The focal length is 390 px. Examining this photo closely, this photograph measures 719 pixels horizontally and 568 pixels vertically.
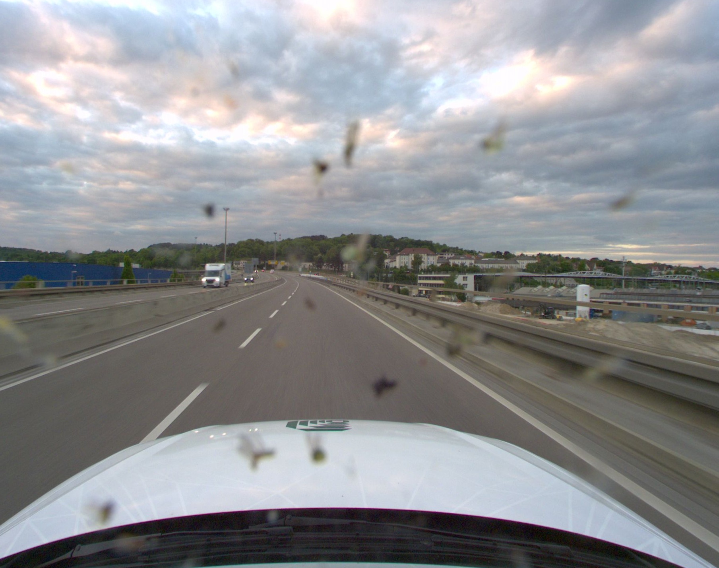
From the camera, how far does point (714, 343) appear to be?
83.0 metres

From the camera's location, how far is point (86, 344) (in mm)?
7880

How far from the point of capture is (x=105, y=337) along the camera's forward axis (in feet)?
29.0

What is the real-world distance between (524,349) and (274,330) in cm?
663

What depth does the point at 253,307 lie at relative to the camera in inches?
744

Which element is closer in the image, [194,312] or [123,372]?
[123,372]

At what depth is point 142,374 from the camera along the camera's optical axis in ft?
19.1

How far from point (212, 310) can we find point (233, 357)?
36.1 ft

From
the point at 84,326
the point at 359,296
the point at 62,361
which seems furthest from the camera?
the point at 359,296

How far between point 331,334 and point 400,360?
10.8 ft

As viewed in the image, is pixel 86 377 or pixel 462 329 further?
pixel 462 329

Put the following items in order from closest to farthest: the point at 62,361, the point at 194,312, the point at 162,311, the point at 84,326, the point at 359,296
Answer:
the point at 62,361, the point at 84,326, the point at 162,311, the point at 194,312, the point at 359,296

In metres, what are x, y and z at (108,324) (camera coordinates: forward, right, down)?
(9.75, -6.83, 1.10)

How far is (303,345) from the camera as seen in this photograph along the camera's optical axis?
8493 millimetres

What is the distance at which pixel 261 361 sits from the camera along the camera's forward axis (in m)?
6.71

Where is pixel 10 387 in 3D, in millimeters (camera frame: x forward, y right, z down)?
(4981, -4995, 1472)

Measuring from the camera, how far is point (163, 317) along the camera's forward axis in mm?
12862

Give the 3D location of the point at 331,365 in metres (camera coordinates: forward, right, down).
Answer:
(6.63, -0.51, 1.38)

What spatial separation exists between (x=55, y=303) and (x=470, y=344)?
21767 mm

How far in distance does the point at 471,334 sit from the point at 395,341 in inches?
64.6

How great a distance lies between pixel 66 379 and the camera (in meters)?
5.45

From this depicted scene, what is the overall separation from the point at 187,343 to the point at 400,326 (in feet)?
19.4
